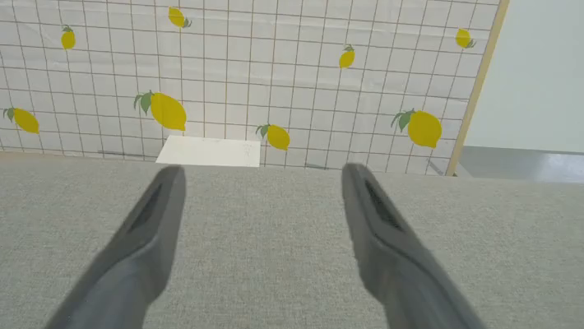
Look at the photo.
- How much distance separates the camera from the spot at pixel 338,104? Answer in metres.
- 0.902 m
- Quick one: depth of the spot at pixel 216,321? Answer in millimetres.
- 242 mm
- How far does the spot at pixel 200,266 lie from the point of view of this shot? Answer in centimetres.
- 27.9 cm
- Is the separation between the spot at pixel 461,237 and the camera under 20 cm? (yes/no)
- no
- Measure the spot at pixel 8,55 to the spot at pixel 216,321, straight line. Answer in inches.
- 33.6 in
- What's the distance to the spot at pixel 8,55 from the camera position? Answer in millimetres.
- 789 mm
